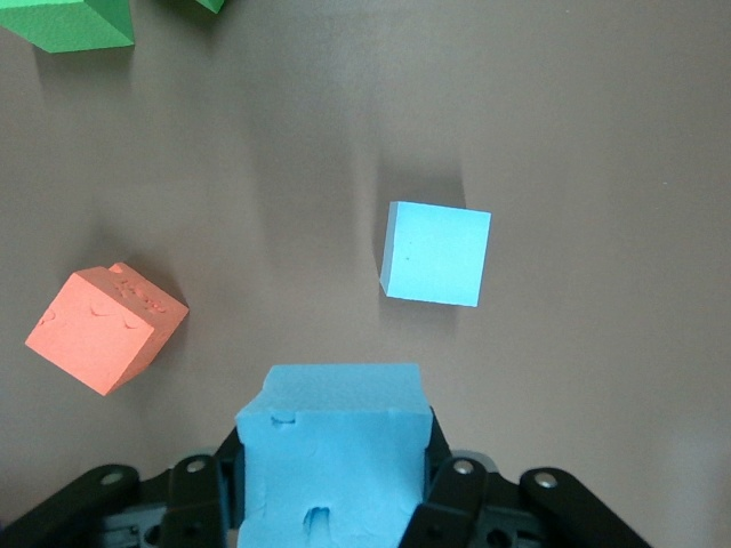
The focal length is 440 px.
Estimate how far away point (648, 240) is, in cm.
34.7
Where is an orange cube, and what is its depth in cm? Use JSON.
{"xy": [107, 329], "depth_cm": 28.0}
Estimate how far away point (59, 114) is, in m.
0.32
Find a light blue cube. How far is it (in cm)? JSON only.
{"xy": [334, 451], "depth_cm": 13.1}
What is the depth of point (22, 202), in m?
0.32
